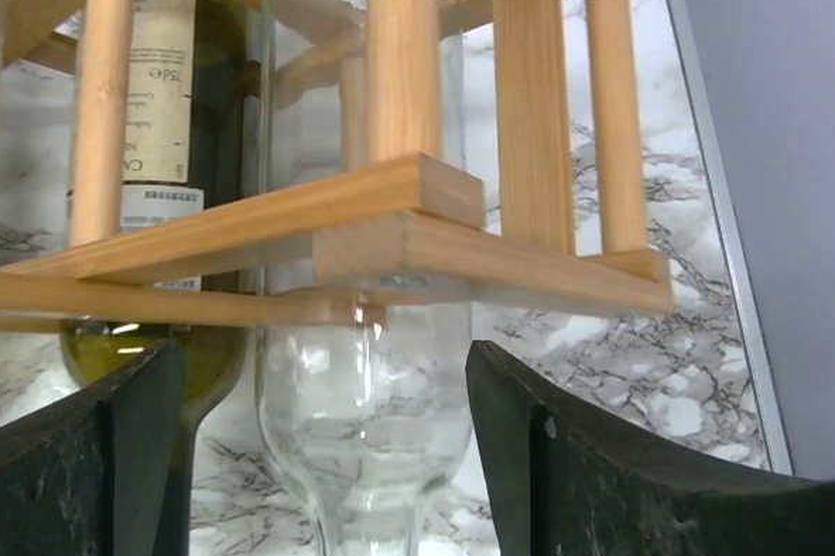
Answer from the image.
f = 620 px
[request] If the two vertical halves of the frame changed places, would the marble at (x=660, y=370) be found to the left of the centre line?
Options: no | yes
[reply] yes
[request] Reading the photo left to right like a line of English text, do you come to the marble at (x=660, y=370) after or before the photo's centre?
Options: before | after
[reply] after
